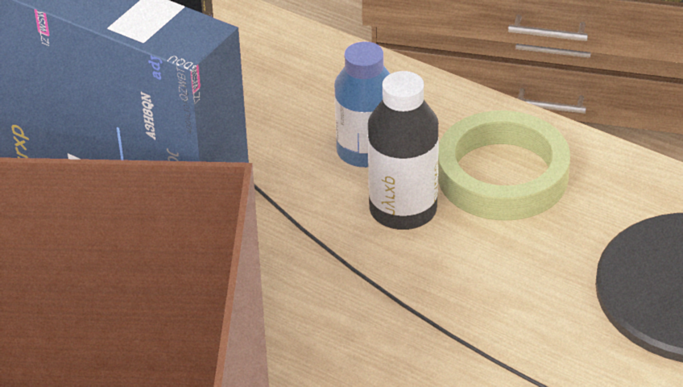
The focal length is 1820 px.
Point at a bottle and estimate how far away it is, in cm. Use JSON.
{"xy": [358, 100], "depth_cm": 139.6}
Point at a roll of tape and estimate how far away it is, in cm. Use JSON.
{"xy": [503, 196], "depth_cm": 137.7}
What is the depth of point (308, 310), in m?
1.326
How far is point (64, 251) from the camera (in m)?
1.170
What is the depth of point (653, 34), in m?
2.607
